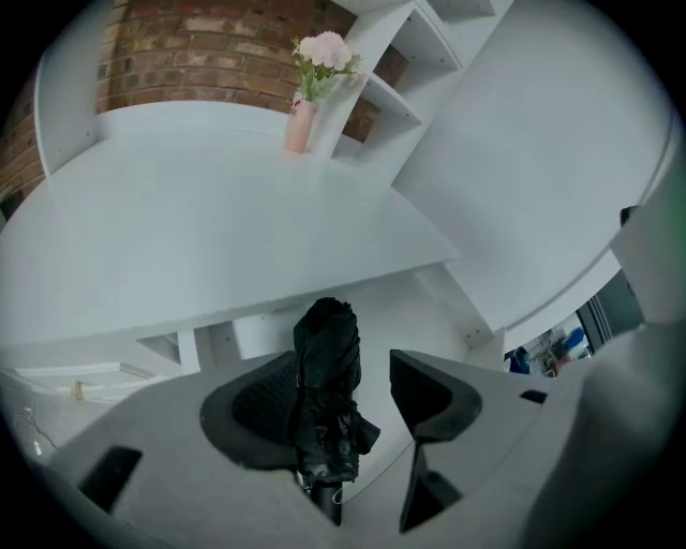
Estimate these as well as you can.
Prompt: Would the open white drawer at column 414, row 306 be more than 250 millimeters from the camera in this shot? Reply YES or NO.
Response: YES.

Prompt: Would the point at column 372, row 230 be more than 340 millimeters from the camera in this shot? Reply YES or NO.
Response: NO.

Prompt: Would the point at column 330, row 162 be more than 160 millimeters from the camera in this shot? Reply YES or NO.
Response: YES.

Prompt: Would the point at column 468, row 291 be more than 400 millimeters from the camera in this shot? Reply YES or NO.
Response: YES.

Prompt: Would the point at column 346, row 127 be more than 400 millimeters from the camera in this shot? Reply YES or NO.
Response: YES.

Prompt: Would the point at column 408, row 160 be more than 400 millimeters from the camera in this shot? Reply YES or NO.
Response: YES.

